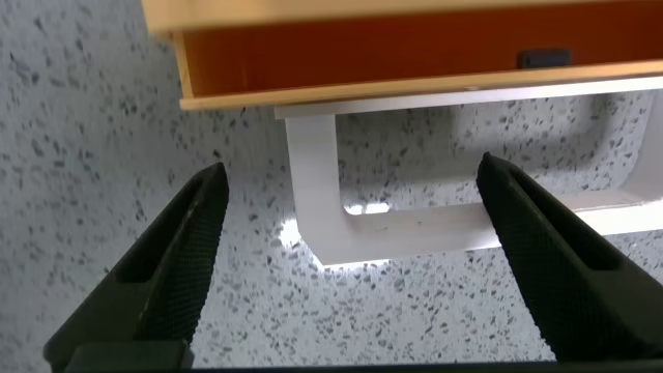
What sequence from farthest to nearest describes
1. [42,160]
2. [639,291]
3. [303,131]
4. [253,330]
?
[253,330], [42,160], [303,131], [639,291]

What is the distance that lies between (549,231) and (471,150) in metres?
0.072

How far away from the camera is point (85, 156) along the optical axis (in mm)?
134

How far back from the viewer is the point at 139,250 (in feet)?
0.258

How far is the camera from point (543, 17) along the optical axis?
0.124 m

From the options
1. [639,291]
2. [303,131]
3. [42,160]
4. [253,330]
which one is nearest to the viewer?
[639,291]

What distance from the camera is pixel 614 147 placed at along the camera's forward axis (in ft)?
0.502

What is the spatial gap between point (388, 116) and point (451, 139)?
0.098ft

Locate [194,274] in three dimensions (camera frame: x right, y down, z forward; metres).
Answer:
(-0.034, 0.023, 0.088)

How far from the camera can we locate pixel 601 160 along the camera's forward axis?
0.154m

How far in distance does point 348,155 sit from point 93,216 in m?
0.112

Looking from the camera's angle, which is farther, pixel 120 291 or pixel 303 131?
pixel 303 131

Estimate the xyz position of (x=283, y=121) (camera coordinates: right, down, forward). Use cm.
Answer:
(-1.7, -2.6, 13.7)

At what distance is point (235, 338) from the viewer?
0.543 ft

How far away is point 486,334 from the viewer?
7.02 inches

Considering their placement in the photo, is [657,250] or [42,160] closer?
[42,160]

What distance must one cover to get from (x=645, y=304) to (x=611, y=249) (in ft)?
0.048

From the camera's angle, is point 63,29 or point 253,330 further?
point 253,330

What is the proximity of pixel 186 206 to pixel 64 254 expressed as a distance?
0.312 feet

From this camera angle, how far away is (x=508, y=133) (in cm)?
14.6

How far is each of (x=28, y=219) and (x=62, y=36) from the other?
7.7cm

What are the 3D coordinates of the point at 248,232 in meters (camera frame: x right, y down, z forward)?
(-0.034, 0.021, 0.150)

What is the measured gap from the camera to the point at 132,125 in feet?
0.434
